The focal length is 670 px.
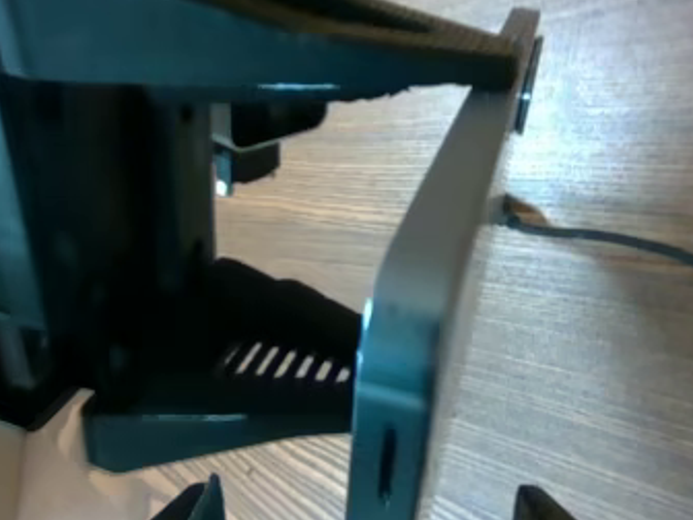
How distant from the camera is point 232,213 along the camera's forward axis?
1.571 feet

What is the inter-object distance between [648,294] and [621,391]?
0.039m

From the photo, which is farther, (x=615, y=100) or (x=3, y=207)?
(x=615, y=100)

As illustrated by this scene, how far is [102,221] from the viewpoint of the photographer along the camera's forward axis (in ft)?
0.443

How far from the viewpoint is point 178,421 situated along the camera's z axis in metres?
0.138

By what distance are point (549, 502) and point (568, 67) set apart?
0.239 m

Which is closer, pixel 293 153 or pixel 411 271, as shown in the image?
pixel 411 271

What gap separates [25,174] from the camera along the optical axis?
11.0 centimetres

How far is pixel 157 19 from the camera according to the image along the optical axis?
95 millimetres

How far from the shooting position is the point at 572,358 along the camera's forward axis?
269 millimetres

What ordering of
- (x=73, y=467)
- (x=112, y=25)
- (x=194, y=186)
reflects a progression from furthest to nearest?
(x=73, y=467) > (x=194, y=186) > (x=112, y=25)

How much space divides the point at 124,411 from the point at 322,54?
8.5cm

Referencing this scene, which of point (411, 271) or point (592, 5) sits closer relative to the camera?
point (411, 271)

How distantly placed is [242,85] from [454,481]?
25.5cm

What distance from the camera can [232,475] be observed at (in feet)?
1.482

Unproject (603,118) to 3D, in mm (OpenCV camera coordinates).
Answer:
(104, -57, 267)

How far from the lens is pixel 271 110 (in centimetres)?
20.4

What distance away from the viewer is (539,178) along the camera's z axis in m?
0.288

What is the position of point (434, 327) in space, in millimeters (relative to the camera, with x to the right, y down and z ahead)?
(8, 6, 61)

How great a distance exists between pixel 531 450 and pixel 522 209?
0.104 m

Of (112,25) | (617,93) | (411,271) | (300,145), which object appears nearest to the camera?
(411,271)

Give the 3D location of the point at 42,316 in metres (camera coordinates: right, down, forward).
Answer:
(-0.055, 0.010, 0.123)
